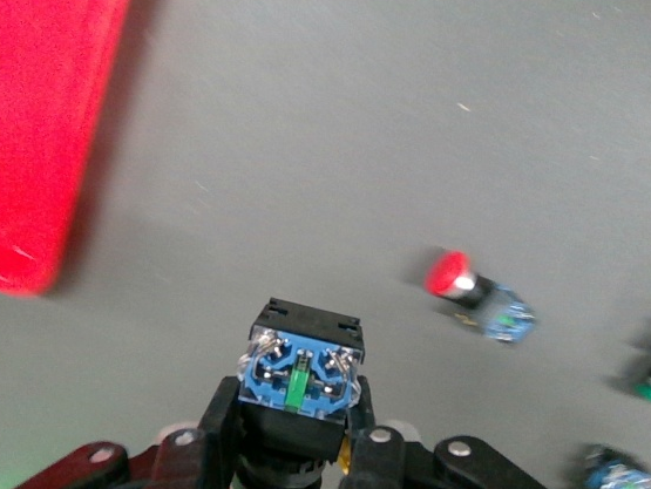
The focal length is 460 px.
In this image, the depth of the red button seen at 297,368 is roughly 14 cm.
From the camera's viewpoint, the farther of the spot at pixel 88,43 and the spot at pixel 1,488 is the spot at pixel 1,488.
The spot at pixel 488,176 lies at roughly 34 cm from the camera.
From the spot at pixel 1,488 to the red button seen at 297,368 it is 49 cm.
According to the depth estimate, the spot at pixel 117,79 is 35 cm from the camera.
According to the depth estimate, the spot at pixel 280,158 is 35 cm from the camera.
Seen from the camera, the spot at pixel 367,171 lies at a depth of 35 cm.
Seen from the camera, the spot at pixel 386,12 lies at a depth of 32 cm.
